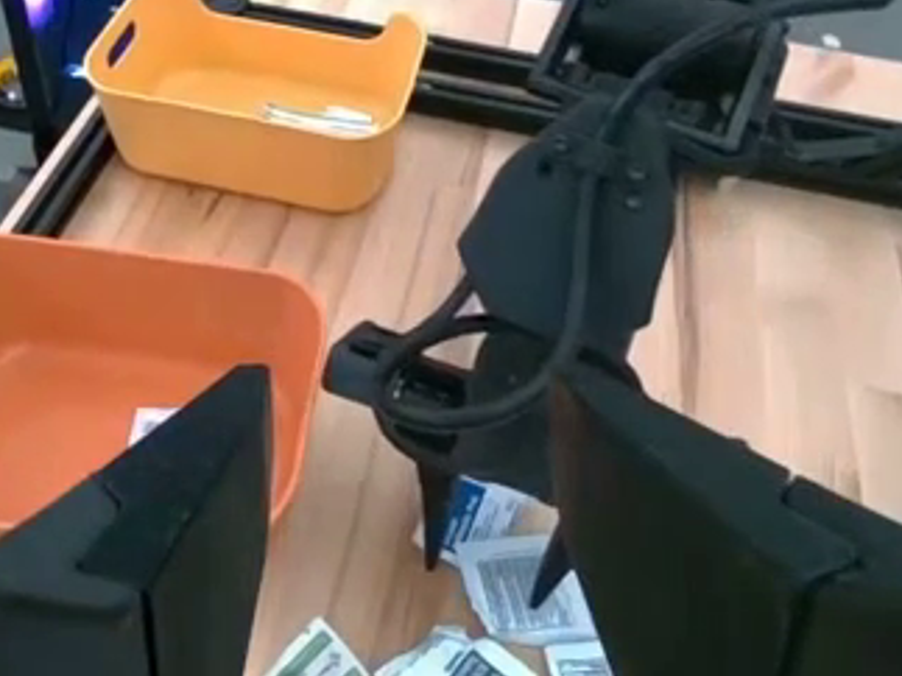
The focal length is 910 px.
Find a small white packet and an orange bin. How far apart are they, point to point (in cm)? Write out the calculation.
Small white packet: pixel (498, 565), depth ~ 42.9 cm
Orange bin: pixel (224, 68), depth ~ 67.1 cm
Difference across the image ~ 32.7 cm
Depth difference = 67.1 - 42.9 = 24.2 cm
Total distance = sqrt(difference across the image**2 + depth difference**2) = sqrt(32.7**2 + 24.2**2) = 40.7 cm
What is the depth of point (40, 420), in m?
0.475
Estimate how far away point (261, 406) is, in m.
0.094
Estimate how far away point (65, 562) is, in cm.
6.1
